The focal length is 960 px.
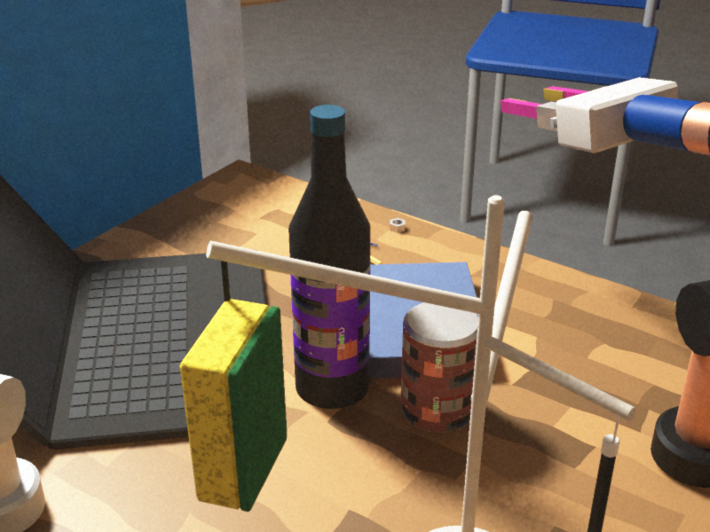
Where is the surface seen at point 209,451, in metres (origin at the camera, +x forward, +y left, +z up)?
(0.559, 0.084, -0.108)

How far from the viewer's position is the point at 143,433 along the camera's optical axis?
0.91m

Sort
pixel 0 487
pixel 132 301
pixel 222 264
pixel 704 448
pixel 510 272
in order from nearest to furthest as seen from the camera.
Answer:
pixel 222 264
pixel 510 272
pixel 0 487
pixel 704 448
pixel 132 301

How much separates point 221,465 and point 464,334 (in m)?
0.36

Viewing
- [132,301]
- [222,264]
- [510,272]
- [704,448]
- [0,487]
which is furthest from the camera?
[132,301]

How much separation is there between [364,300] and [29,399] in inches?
12.92

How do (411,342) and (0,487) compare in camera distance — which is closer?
(0,487)

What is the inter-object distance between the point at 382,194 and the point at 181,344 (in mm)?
1746

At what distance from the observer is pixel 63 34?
3.979 feet

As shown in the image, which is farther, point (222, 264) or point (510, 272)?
point (510, 272)

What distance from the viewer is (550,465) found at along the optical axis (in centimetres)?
88.8

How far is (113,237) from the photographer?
4.077 feet

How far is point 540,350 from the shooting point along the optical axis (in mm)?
1037

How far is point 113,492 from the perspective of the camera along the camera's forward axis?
860 mm

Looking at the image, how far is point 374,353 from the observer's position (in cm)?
98.7

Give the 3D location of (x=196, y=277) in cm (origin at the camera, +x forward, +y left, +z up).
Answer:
(114.0, 18.8, -1.3)

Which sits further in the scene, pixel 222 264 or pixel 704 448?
pixel 704 448

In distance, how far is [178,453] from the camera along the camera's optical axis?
0.90 metres

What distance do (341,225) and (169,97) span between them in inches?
25.26

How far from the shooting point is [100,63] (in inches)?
50.30

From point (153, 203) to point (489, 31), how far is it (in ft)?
4.45

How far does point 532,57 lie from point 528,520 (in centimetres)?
171.2

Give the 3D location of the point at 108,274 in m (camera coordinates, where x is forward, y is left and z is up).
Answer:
(1.143, 0.292, -0.010)
